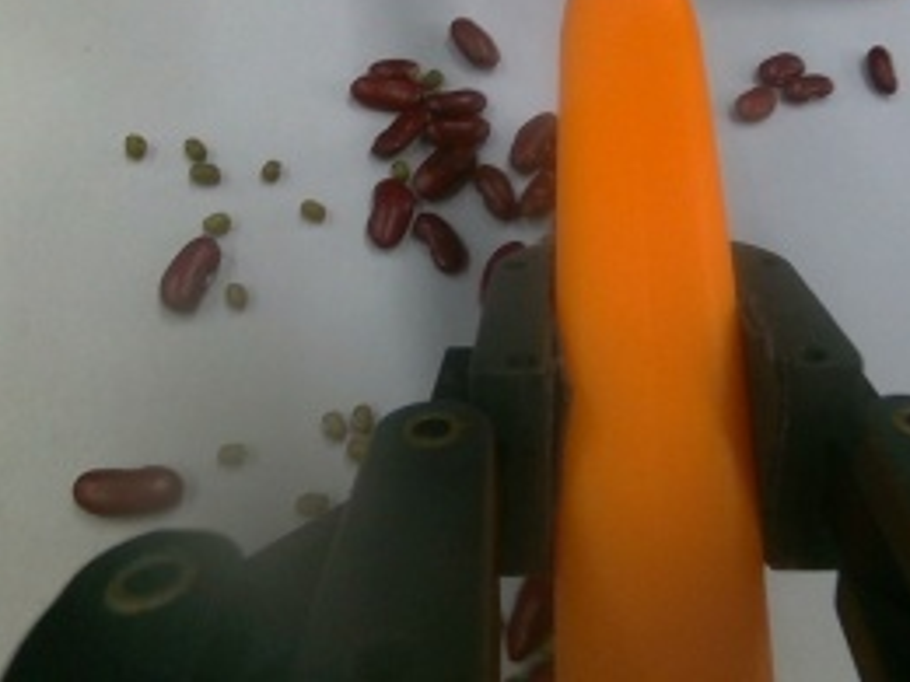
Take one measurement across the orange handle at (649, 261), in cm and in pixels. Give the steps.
Physical span ≈ 2.0 cm
Opposite edges: (558, 263), (729, 261)
Apparent span = √((729 - 558)² + (263 - 261)²) = 171 px
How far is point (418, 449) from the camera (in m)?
0.07
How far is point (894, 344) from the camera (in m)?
0.18
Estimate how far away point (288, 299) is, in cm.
15.0
